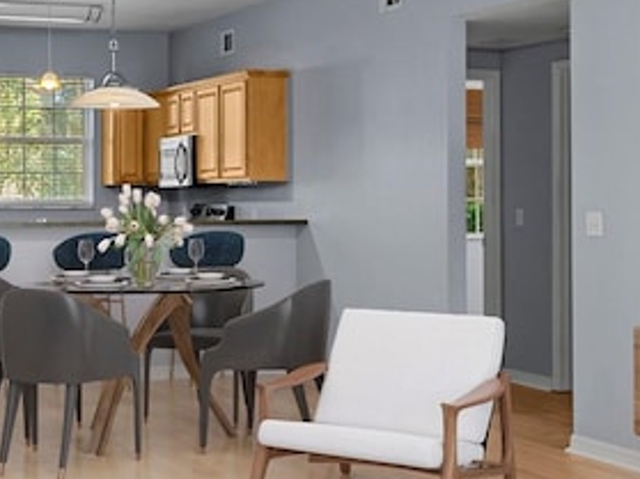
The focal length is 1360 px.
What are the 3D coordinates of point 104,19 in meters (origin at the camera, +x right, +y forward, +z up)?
(-1.71, 10.69, 1.75)

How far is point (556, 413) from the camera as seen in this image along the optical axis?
7.61 m

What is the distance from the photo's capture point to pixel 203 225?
350 inches

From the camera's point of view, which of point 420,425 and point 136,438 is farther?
point 136,438

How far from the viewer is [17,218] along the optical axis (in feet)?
37.8

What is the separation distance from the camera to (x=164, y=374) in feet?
29.2

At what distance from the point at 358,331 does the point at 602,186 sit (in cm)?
165

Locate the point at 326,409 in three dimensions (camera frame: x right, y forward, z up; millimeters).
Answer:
(24, 5158, -634)

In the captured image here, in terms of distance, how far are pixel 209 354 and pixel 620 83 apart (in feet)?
7.31

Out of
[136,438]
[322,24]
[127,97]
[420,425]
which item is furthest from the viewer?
[322,24]

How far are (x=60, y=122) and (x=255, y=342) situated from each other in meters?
5.94

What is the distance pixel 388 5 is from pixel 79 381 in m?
3.31

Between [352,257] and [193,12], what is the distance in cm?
286

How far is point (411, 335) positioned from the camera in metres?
5.13

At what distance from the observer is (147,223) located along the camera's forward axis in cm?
654

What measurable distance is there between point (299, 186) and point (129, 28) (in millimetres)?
2941

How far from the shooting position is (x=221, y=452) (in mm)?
6308

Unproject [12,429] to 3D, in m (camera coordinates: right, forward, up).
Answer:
(-1.43, 6.33, -0.88)

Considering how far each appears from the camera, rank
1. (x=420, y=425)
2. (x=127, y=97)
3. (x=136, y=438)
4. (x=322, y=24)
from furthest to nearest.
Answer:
1. (x=322, y=24)
2. (x=127, y=97)
3. (x=136, y=438)
4. (x=420, y=425)

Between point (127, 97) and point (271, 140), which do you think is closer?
point (127, 97)

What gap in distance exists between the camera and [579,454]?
20.9 ft

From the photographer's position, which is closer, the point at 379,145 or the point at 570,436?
the point at 570,436

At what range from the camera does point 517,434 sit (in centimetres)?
694
